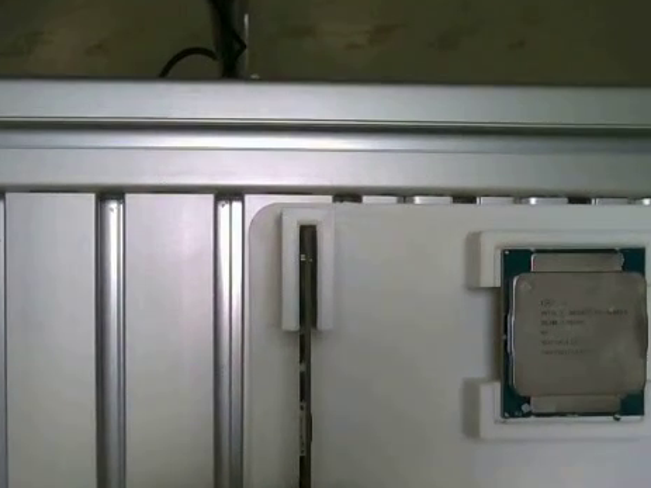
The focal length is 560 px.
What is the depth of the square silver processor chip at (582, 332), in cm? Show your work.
Actual span ≈ 4.3 cm
Edges: (508, 332), (647, 332)
Apparent span = 647 - 508 = 139 px
Depth = focal length · actual span / apparent span = 560 · 4.3 / 139 = 17.3 cm
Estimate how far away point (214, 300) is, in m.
0.18
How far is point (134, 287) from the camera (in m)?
0.18
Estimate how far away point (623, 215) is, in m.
0.18
